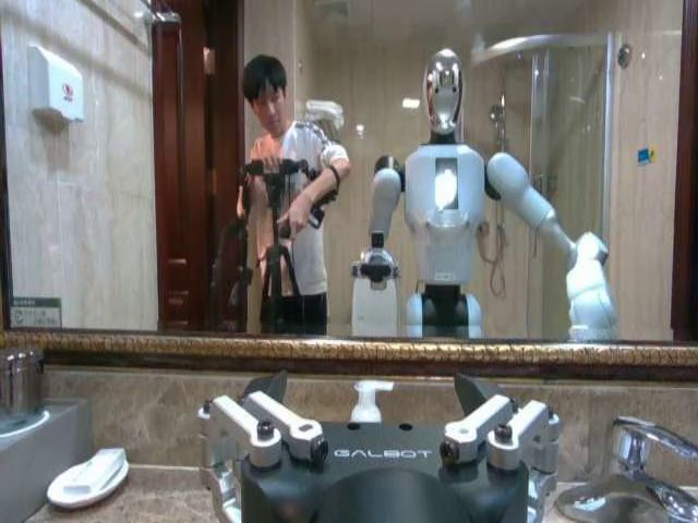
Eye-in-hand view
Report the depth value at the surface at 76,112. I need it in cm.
82.5 cm.
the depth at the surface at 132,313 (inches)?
43.0 in.
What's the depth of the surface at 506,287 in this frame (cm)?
199.3 cm.
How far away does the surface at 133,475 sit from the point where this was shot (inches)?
22.2 in.
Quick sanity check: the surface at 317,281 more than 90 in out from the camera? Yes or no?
No.
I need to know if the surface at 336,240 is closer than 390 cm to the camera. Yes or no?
Yes.
